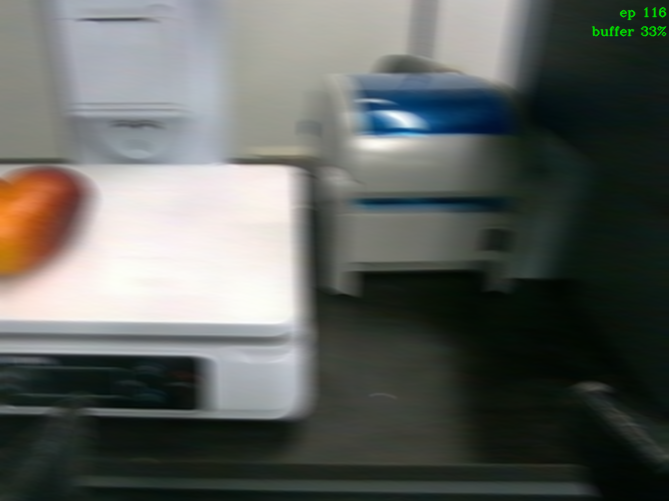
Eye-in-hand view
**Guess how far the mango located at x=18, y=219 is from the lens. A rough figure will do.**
38 centimeters

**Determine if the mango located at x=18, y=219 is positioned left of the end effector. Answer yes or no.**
yes

